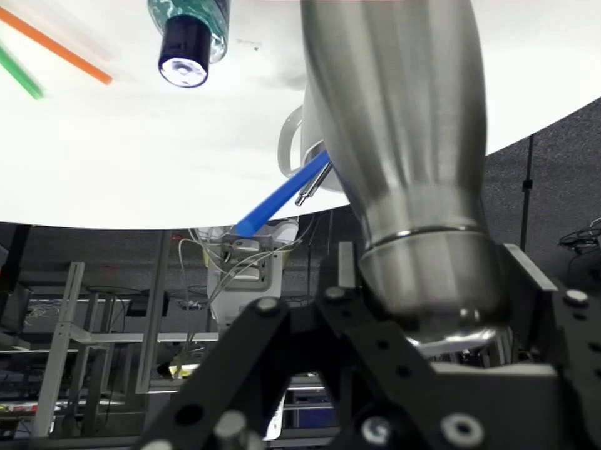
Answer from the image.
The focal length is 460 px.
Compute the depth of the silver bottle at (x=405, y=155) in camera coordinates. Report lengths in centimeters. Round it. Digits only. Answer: 14
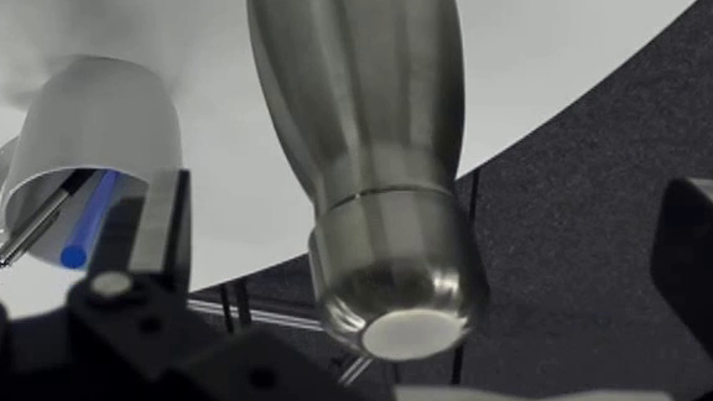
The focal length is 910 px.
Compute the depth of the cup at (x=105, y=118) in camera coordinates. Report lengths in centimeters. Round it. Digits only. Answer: 47
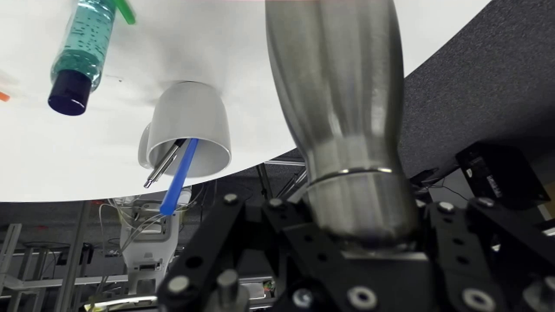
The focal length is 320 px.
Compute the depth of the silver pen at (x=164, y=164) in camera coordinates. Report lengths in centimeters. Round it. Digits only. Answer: 38
